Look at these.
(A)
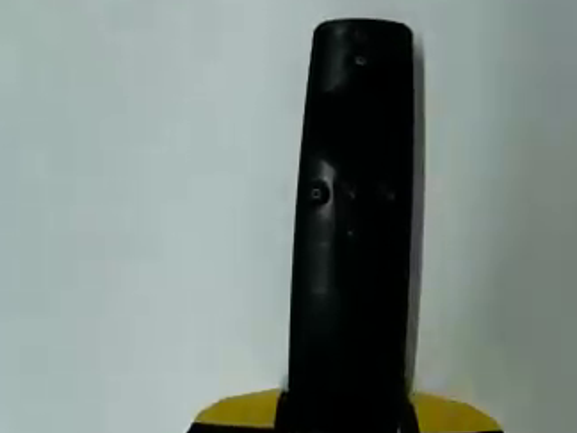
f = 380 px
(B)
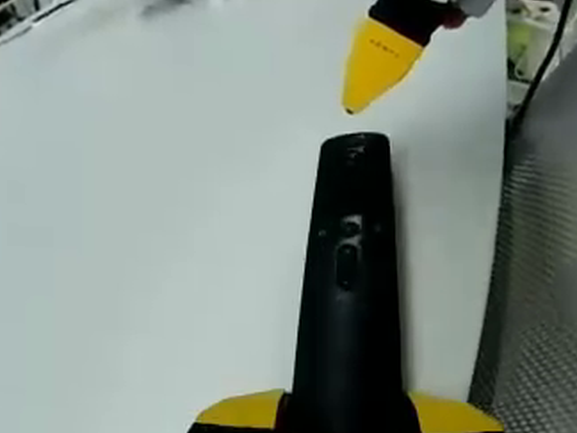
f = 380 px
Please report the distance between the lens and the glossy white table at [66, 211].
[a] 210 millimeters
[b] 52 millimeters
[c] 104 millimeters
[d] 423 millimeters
a

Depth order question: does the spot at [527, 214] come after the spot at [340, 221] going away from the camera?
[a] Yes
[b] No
a

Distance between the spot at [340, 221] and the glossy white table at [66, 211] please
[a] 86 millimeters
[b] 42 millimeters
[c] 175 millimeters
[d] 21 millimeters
c

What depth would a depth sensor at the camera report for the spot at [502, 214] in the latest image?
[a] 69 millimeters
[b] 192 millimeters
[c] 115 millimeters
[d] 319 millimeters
b

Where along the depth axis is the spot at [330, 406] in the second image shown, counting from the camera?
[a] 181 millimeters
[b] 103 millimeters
b

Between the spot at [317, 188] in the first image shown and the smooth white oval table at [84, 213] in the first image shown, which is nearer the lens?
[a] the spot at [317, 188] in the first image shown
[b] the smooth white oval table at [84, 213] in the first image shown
a

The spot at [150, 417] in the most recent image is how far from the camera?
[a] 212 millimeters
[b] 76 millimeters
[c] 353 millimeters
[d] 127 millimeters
d

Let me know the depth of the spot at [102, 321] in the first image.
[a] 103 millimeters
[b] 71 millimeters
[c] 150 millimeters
c

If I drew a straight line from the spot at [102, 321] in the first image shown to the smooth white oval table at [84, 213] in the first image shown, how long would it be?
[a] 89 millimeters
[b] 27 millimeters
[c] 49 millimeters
c

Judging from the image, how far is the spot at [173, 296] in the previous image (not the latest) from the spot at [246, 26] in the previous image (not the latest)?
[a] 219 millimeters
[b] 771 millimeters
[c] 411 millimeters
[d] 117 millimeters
d

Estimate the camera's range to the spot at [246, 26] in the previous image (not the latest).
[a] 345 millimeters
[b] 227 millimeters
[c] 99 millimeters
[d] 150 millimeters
d

